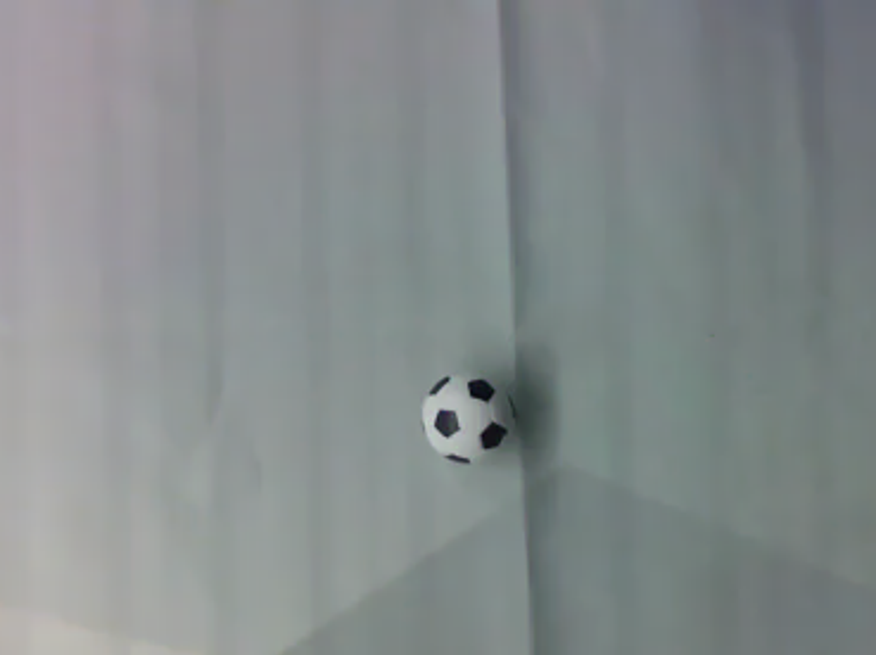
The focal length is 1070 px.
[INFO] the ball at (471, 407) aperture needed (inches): 1.3
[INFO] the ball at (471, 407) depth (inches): 15.6
